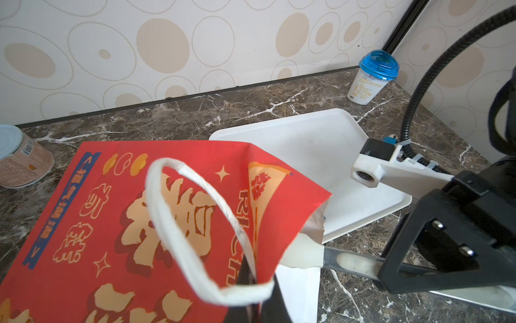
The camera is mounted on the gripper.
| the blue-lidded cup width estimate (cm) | 8.6 |
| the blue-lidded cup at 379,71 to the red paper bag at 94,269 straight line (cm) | 61.3 |
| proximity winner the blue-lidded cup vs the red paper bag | red paper bag |
